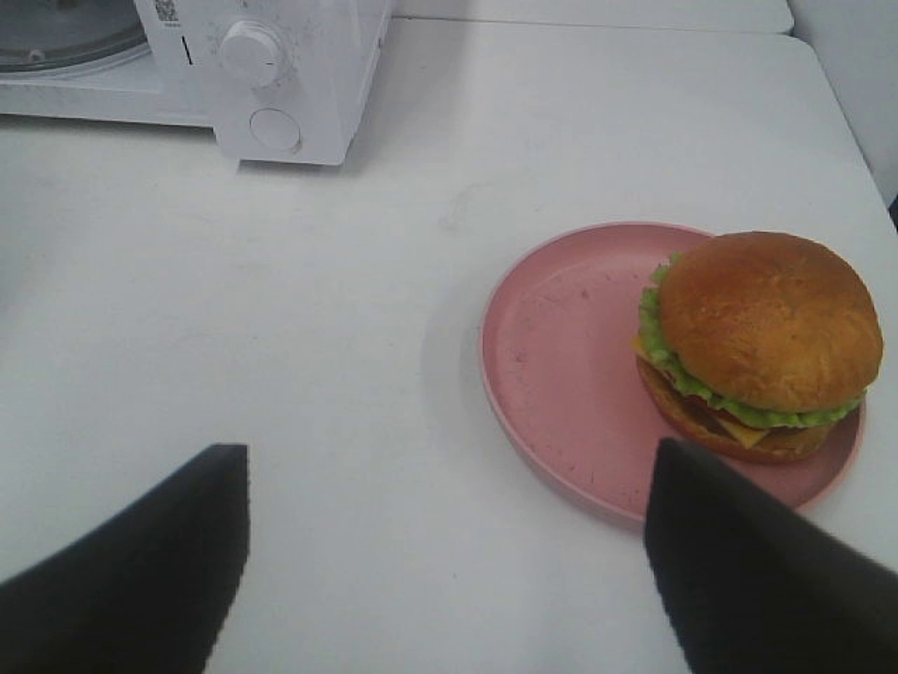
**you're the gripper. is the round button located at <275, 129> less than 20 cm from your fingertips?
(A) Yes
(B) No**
B

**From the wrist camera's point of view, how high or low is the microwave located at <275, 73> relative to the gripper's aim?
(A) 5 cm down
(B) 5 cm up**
B

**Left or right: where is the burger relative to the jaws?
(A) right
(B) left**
A

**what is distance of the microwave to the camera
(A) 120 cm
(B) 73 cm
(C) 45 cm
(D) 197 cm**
C

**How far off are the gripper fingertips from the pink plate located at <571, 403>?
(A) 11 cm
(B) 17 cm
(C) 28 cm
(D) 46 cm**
C

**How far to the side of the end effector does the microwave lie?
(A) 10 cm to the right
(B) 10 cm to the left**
B

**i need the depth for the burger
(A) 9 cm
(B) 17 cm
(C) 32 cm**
C

